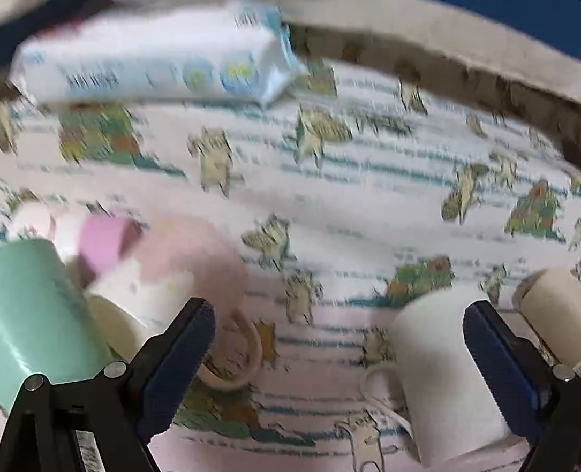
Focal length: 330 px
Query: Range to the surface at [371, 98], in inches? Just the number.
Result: 10.8
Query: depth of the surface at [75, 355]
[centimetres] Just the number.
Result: 12.9
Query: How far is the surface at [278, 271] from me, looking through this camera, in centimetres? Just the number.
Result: 28.4
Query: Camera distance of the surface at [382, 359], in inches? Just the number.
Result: 9.5
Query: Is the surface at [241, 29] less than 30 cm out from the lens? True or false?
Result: True
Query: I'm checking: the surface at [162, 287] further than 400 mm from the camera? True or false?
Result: False
